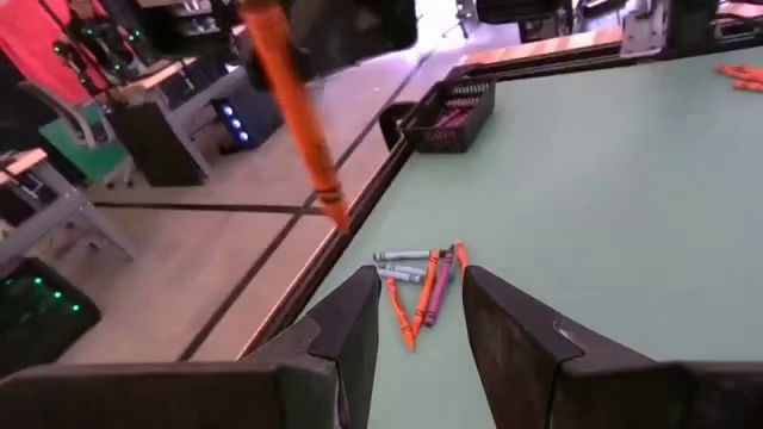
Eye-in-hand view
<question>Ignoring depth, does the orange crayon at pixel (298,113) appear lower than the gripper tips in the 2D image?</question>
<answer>No.</answer>
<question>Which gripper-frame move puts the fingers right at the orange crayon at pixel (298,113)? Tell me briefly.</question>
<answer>1.3 inches left, 1.8 inches up and 0.5 inches forward, relative to the hand.</answer>
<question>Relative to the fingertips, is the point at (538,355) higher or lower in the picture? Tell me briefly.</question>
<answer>In the picture, the point at (538,355) appears lower than the fingertips.</answer>
